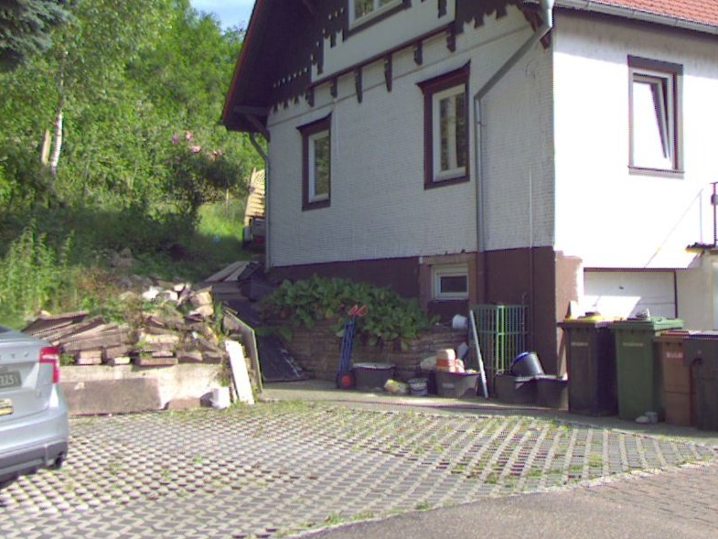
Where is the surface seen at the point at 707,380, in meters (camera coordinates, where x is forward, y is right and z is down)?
(8.84, 3.34, 1.03)

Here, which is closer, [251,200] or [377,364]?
[377,364]

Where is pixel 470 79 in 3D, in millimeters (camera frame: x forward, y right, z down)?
(13010, 1586, -2606)

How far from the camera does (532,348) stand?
38.9 feet

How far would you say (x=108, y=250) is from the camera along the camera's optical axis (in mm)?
16219

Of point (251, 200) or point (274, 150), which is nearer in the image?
point (274, 150)

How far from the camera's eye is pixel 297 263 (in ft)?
58.0

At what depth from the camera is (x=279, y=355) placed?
538 inches

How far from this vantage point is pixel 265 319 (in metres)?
14.2

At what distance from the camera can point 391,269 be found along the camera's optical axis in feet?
48.7

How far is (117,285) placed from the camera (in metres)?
12.0

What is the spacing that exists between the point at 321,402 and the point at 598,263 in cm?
412

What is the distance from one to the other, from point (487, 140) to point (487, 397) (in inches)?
141

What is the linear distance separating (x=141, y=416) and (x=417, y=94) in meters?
6.97

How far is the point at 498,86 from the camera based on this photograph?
41.2 ft

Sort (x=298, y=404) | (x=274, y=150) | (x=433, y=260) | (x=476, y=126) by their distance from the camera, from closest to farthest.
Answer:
(x=298, y=404)
(x=476, y=126)
(x=433, y=260)
(x=274, y=150)

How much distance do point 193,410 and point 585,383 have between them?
4362 millimetres

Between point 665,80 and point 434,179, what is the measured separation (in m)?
3.54

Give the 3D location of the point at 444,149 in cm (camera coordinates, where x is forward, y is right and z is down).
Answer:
(1407, 131, -177)

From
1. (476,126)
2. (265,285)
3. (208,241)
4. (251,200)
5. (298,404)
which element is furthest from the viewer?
(251,200)

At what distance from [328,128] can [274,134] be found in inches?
82.7

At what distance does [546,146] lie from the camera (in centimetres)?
1175

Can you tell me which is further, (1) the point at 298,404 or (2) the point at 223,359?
(2) the point at 223,359
